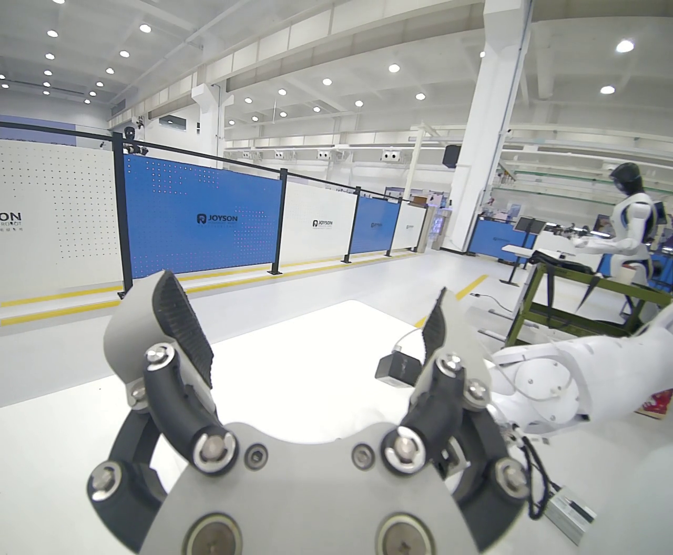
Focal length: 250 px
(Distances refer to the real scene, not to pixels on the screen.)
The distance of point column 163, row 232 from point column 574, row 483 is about 282 cm.
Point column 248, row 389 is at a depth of 46 cm.
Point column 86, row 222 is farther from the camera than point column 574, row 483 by 60 cm.
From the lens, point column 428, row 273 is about 403 cm away.
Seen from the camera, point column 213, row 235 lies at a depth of 224 cm.
